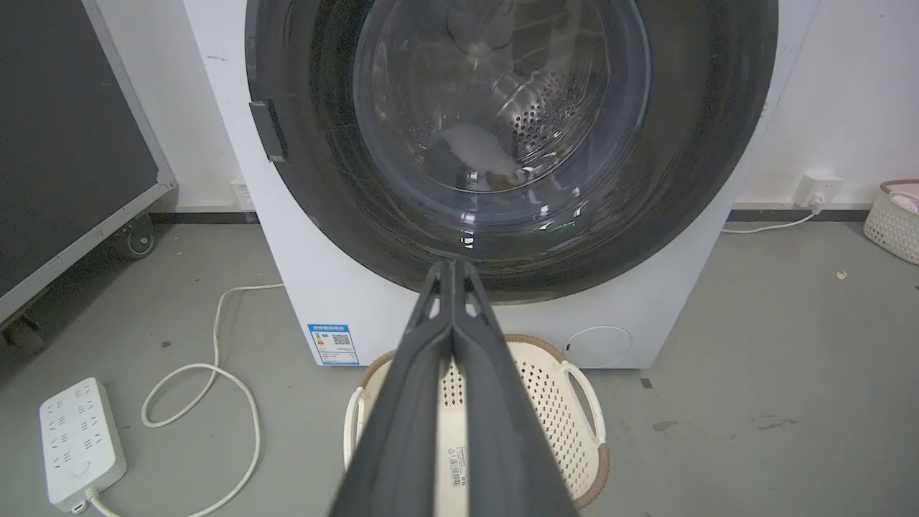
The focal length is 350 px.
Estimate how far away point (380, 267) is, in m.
0.45
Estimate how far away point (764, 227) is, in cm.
101.2
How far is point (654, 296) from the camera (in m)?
0.52
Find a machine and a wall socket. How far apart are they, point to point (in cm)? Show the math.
Machine: pixel (518, 135), depth ≈ 42.9 cm
Wall socket: pixel (821, 184), depth ≈ 95.0 cm
Difference in the image plane ≈ 96.6 cm
Depth difference = 95.0 − 42.9 = 52.1 cm
Total distance = √(difference in the image plane² + depth difference²) = √(96.6² + 52.1²) = 109.8 cm
